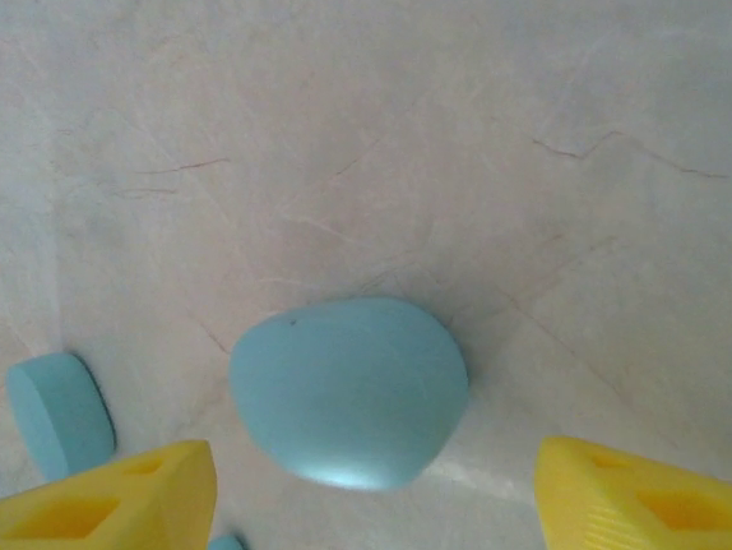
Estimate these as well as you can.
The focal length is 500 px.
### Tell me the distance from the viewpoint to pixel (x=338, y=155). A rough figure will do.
Close to 0.12 m.

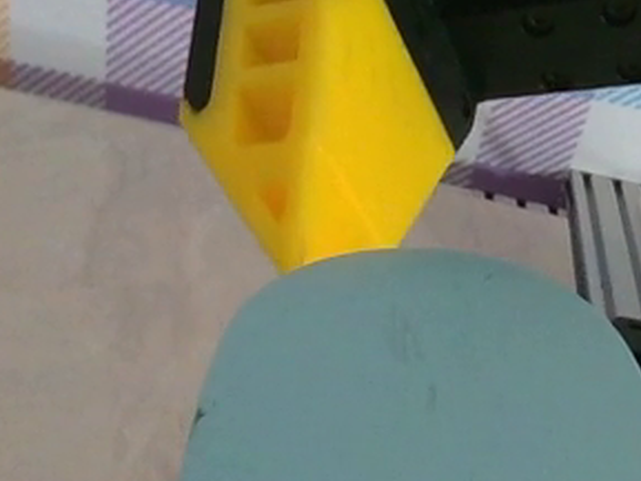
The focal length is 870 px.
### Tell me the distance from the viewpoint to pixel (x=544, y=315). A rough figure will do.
Close to 0.08 m.

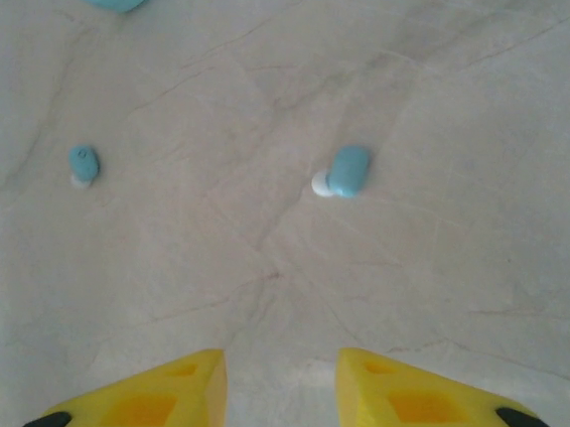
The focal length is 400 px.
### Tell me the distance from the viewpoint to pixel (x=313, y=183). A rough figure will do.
Close to 0.18 m.

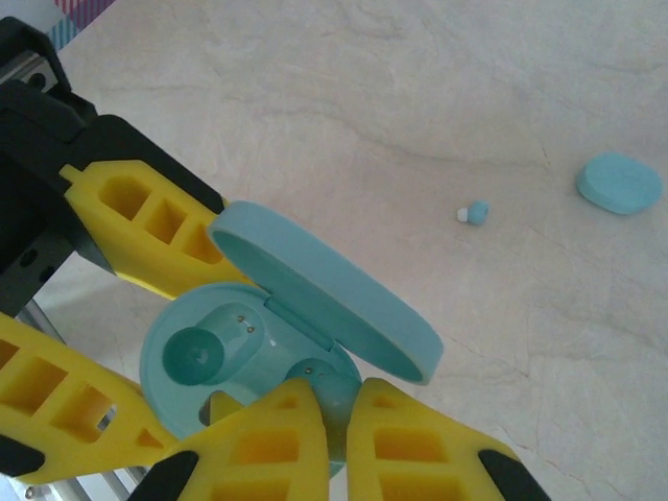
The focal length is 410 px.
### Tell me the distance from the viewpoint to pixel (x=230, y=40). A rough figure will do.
Close to 0.47 m.

